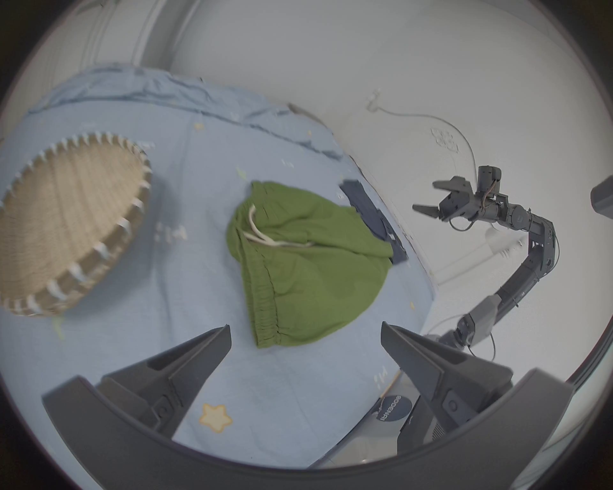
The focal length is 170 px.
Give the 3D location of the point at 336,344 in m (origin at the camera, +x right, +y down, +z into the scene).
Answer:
(0.054, 0.175, 0.265)

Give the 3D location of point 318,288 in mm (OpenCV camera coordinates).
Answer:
(18, 65, 244)

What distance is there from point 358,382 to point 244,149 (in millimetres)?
623

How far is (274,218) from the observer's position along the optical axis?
11.29 inches

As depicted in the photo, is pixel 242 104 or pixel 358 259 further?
pixel 242 104

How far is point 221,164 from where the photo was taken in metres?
0.337

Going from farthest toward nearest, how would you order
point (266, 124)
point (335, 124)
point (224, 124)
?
point (335, 124)
point (266, 124)
point (224, 124)

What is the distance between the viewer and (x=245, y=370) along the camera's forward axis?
0.169 meters

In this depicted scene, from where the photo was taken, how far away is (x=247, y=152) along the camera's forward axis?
427 mm

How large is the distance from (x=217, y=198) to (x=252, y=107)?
0.545m

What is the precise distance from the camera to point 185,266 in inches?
7.58

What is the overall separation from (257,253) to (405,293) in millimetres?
539

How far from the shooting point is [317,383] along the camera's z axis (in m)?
0.205

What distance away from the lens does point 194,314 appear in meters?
0.172

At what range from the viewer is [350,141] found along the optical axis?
1188mm

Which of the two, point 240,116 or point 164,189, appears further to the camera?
point 240,116

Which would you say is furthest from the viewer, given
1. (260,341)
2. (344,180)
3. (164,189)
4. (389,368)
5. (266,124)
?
(344,180)

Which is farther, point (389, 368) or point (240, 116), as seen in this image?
point (240, 116)

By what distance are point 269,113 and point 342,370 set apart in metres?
0.879

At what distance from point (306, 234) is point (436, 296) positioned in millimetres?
841

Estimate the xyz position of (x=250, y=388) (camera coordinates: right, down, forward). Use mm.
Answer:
(-69, 176, 159)

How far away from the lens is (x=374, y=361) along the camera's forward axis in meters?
0.286

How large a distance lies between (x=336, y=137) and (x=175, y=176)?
4.658 feet
